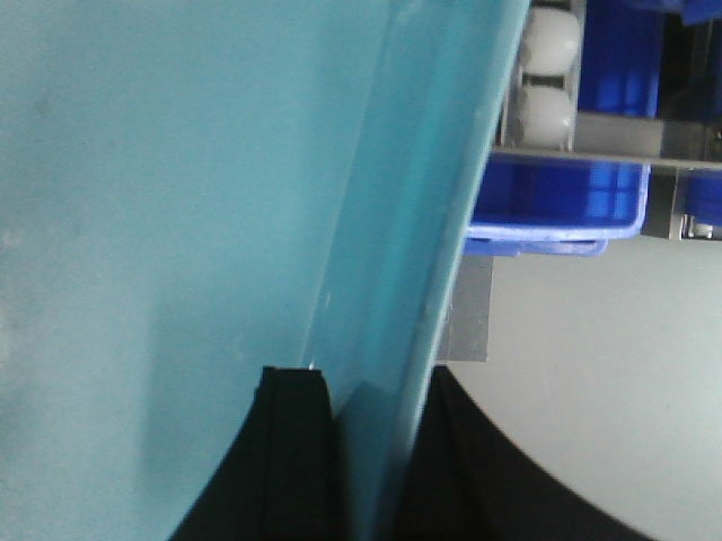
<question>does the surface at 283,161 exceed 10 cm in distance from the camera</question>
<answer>Yes.</answer>
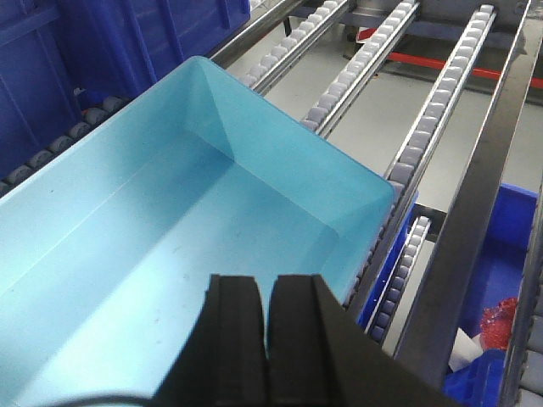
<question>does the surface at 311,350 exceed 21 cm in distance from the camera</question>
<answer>No.</answer>
